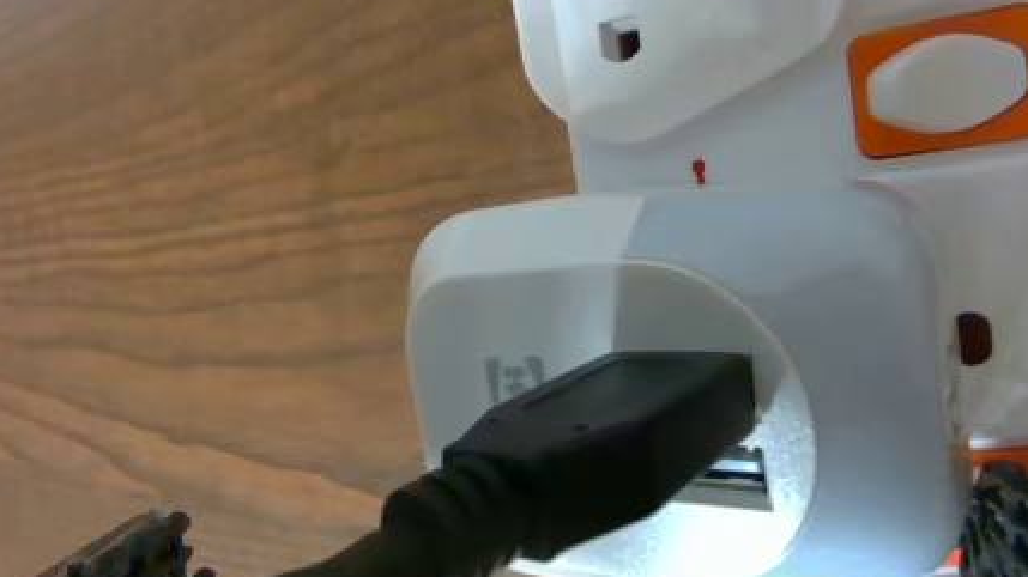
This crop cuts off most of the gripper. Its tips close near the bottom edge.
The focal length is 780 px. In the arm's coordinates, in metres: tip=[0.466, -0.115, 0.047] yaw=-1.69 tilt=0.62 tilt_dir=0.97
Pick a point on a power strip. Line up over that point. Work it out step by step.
Power strip: at (794, 1)
Going straight down, the gripper lands at: (546, 556)
Error right in the image: about 0.020 m
Error up in the image: about 0.068 m
Image right, in the arm's axes = (cos(yaw), sin(yaw)) = (cos(-1.69), sin(-1.69)) = (-0.119, -0.993)
Image up, in the arm's axes = (-sin(yaw), cos(yaw)) = (0.993, -0.119)
Move = error right * image right + error up * image up = 0.020 * (-0.119, -0.993) + 0.068 * (0.993, -0.119) = (0.065, -0.028) m
New position = tip + move = (0.466, -0.115) + (0.065, -0.028) = (0.531, -0.143) m
Distance to move = sqrt(0.065^2 + (-0.028)^2) = 0.071 m
Lined up already (within 0.02 m)? 0.071 >= 0.02, so no
